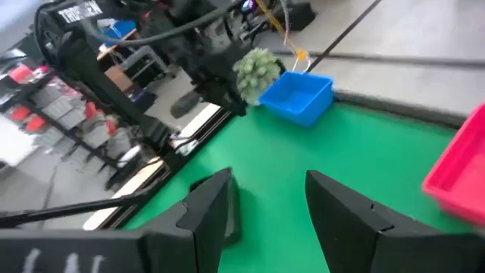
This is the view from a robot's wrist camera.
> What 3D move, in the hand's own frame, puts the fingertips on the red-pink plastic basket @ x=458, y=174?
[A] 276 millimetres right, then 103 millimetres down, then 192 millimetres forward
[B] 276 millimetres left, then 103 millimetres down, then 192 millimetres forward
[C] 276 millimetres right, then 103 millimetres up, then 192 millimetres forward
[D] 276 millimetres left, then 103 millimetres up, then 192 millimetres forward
A
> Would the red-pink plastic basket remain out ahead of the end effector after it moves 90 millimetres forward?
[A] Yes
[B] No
A
